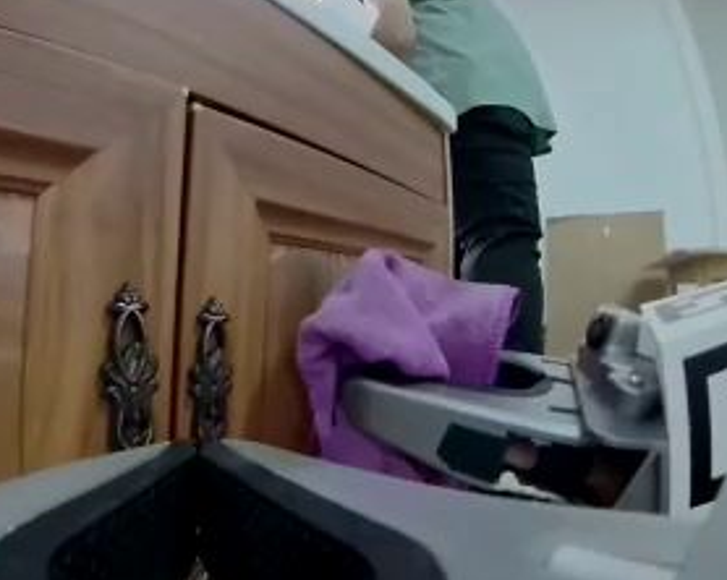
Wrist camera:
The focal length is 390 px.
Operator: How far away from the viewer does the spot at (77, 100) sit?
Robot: ~9.3 cm
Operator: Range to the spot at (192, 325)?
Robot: ~13.8 cm
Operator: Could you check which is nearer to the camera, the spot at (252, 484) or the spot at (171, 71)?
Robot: The spot at (252, 484)
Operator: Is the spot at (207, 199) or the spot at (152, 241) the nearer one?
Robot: The spot at (152, 241)
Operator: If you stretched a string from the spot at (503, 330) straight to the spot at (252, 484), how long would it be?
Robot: ~13.6 cm
